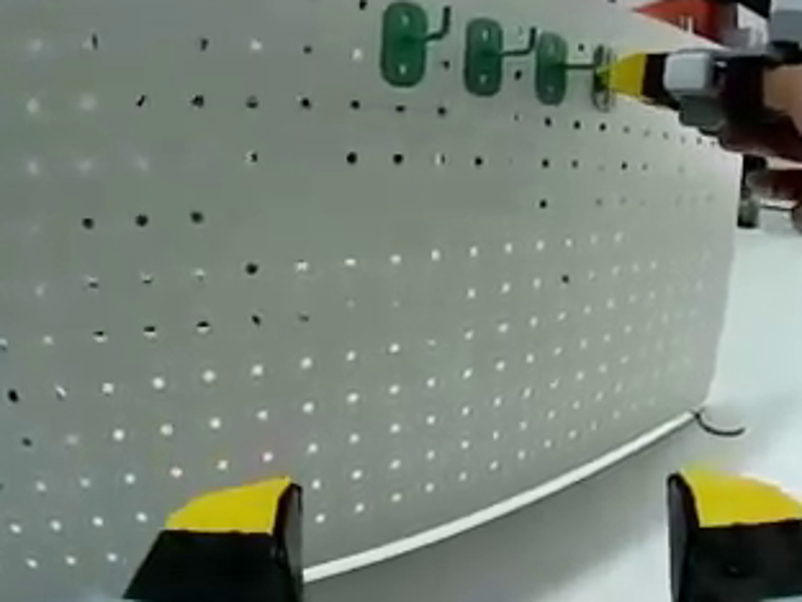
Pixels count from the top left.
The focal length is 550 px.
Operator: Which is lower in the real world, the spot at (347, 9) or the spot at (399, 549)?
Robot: the spot at (399, 549)
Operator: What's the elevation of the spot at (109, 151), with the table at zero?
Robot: 10.4 inches
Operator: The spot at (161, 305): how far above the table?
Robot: 7.6 inches
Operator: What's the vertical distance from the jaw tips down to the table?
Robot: 7.9 inches
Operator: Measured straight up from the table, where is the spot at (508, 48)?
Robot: 12.8 inches
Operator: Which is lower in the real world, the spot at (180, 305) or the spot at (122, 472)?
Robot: the spot at (122, 472)
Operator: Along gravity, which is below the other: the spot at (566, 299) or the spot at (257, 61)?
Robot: the spot at (566, 299)
